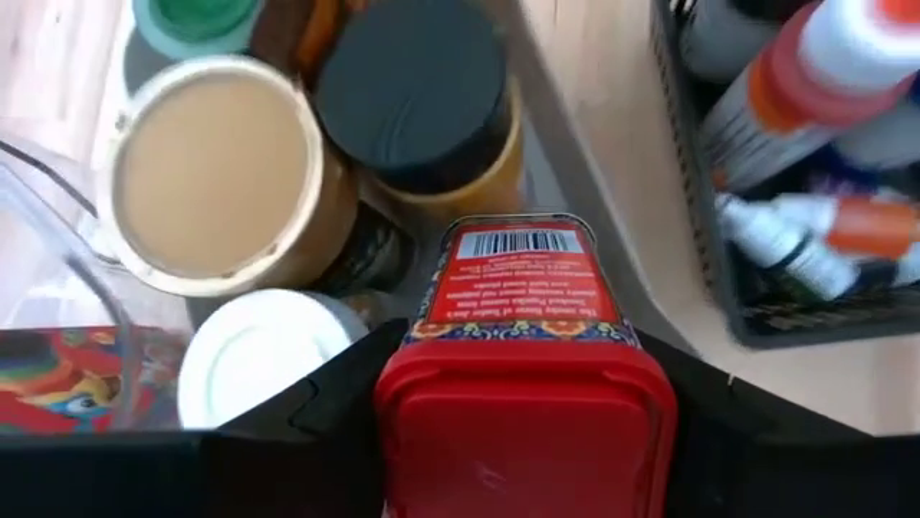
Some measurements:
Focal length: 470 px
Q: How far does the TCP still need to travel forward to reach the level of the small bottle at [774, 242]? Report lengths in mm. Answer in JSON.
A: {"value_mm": 59}
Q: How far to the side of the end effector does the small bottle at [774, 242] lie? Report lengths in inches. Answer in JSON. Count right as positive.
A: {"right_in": 3.9}
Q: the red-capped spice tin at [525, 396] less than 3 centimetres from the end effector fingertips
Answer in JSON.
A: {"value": false}
